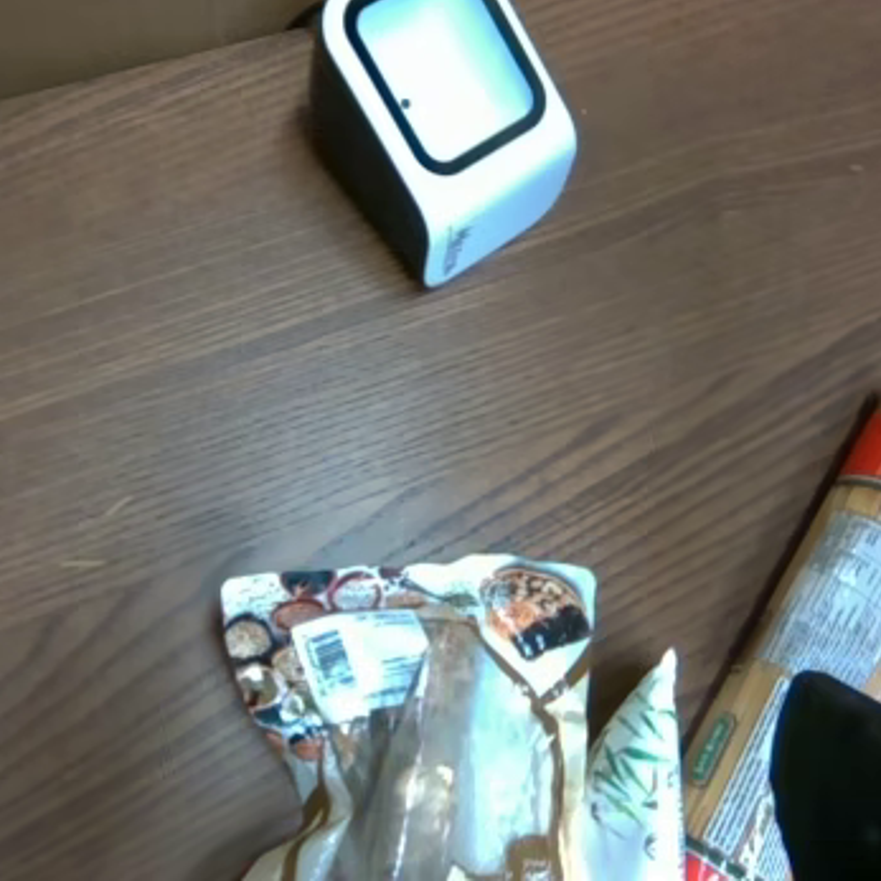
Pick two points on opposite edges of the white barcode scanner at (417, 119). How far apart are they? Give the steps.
Actual span: about 10.5 cm
Opposite edges: (331, 166), (537, 55)
Span in the image = sqrt((537 - 331)^2 + (166 - 55)^2) = 234 px
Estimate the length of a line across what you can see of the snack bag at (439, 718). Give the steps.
Actual span: about 13.2 cm
Opposite edges: (255, 718), (585, 718)
Span in the image = 585 - 255 = 330 px
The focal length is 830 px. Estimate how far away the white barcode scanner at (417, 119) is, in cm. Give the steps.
Depth = focal length * actual span / span in the image = 830 * 10.5 / 234 = 37.2 cm
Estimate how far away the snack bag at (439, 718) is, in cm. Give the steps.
Depth = focal length * actual span / span in the image = 830 * 13.2 / 330 = 33.2 cm
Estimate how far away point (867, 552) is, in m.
0.35
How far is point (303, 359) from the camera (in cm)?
39.2
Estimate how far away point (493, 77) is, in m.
0.36
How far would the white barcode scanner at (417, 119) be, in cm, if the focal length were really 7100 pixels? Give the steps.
Depth = focal length * actual span / span in the image = 7100 * 10.5 / 234 = 318.6 cm
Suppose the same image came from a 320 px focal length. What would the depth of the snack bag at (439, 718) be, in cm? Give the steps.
Depth = focal length * actual span / span in the image = 320 * 13.2 / 330 = 12.8 cm
